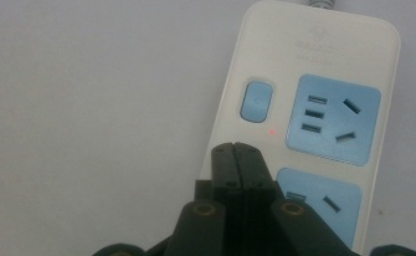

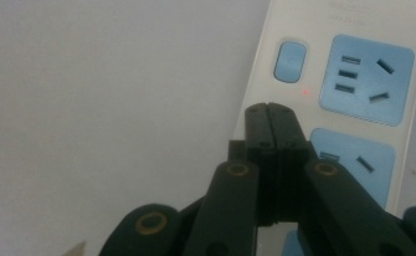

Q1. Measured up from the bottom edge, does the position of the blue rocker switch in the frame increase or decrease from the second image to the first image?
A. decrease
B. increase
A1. A

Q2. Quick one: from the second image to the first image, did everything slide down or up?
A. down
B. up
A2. A

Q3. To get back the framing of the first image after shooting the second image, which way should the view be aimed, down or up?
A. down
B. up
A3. B

